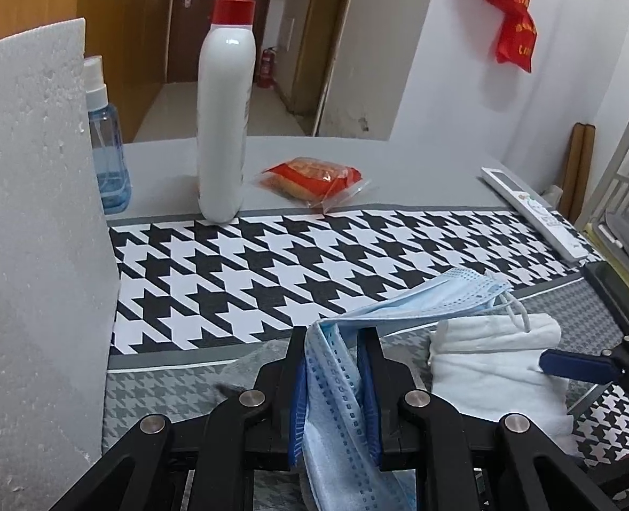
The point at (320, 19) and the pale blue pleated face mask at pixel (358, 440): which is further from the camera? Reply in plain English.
Of the point at (320, 19) and the pale blue pleated face mask at pixel (358, 440), the one farther from the camera is the point at (320, 19).
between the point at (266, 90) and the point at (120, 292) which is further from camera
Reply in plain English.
Of the two, the point at (266, 90) and the point at (120, 292), the farther is the point at (266, 90).
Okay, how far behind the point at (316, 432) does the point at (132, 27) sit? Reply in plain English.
Relative to the camera, the point at (132, 27) is deeper than the point at (316, 432) by 128.7cm.
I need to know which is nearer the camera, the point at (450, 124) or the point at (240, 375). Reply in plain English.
Between the point at (450, 124) and the point at (240, 375), the lens is nearest to the point at (240, 375).
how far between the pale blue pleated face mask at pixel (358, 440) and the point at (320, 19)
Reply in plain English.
The distance from the pale blue pleated face mask at pixel (358, 440) to the point at (320, 19) is 273.6cm.
